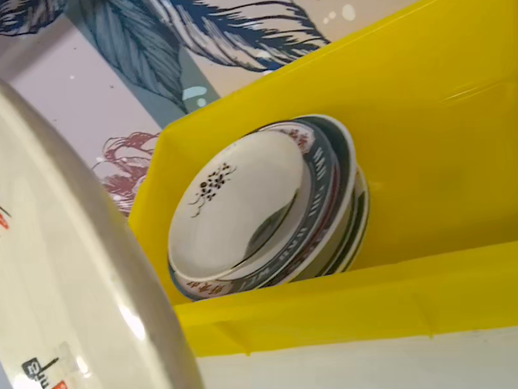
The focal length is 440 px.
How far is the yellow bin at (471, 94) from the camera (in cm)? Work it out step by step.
Real span ≈ 25.4 cm
Edges: (319, 50), (456, 330)
Apparent span = √((456 - 319)² + (330 - 50)²) = 312 px
Distance from the camera = focal length · real span / apparent span = 440 · 25.4 / 312 = 35.8 cm
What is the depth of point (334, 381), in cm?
33.9
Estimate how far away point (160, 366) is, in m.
0.065
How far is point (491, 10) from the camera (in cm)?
34.1
